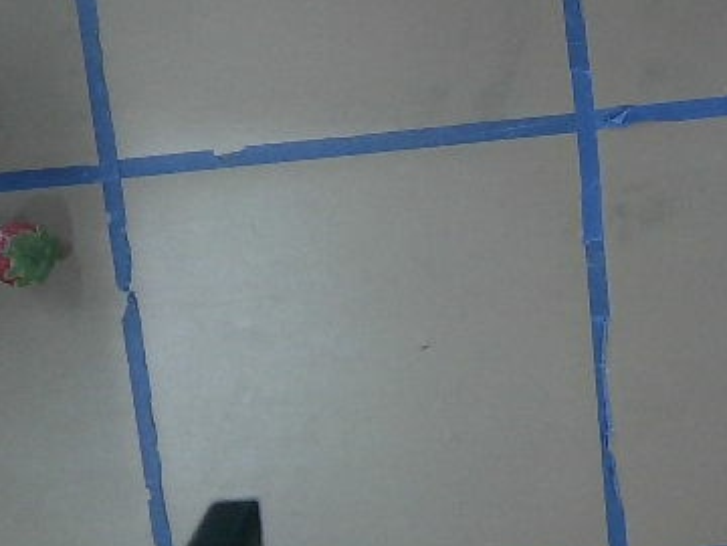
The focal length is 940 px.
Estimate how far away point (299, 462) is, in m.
0.50
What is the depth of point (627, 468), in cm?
49.6
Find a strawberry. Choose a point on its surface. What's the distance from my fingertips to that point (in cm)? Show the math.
Where the fingertips would meet: at (542, 517), depth ≈ 16.0 cm
Strawberry: at (21, 251), depth ≈ 45.9 cm
Forward = object depth - fingertip depth = 45.9 - 16.0 = 29.9 cm
Right of the fingertips ≈ -23.3 cm
Down from the fingertips ≈ -2.2 cm
Straight-line distance = √(forward² + right² + down²) = √(29.9² + (-23.3)² + (-2.2)²) = 38.0 cm
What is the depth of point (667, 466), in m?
0.50
